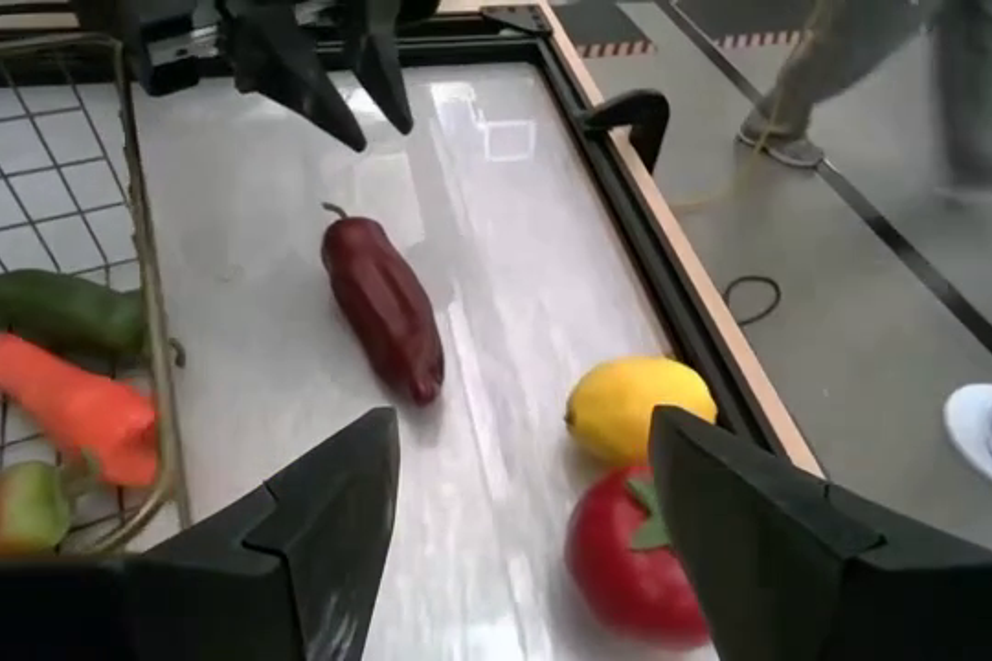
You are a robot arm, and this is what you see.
Operator: Sweeping left in the camera image, does the gripper travel away from or toward the lemon?
Robot: away from
Operator: If you read the image row by row starting at the top edge, which of the red tomato at (632, 581) or the lemon comes up first?
Robot: the lemon
